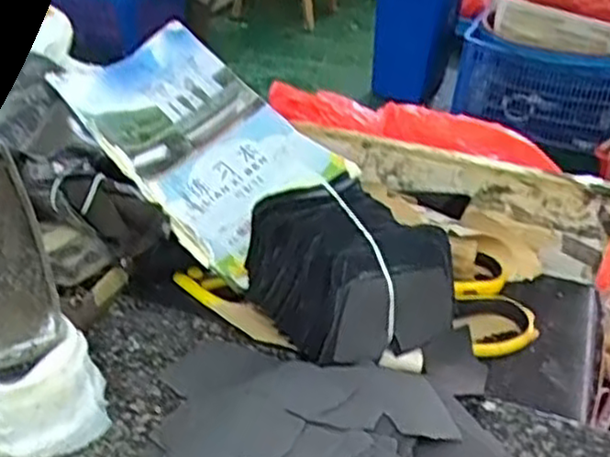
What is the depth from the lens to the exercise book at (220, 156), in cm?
55.8
